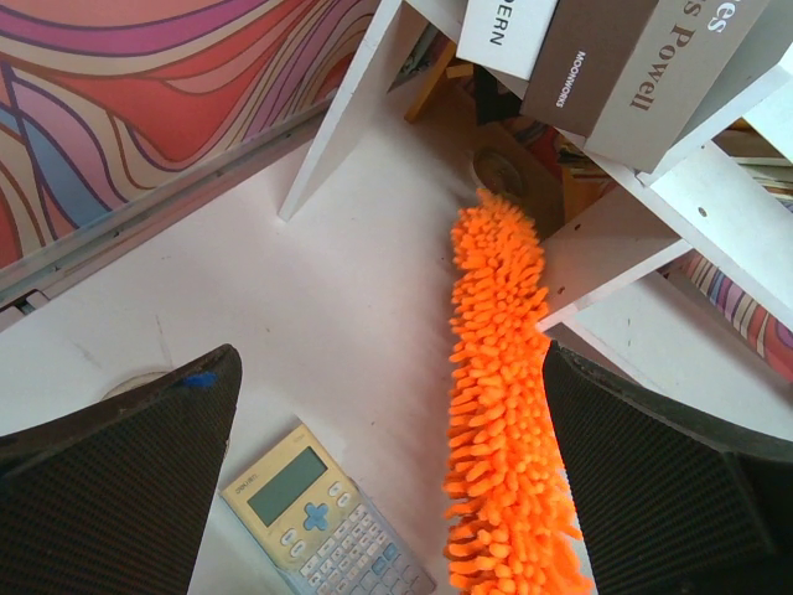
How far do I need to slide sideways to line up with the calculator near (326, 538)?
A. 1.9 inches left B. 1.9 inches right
A
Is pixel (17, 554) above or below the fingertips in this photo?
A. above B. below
B
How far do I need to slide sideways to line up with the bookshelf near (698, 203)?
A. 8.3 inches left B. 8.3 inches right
B
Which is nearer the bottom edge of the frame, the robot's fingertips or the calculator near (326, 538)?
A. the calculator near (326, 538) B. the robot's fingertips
A
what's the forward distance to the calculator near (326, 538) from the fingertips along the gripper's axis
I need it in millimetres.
7 millimetres
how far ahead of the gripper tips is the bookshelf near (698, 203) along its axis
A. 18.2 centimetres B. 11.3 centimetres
A
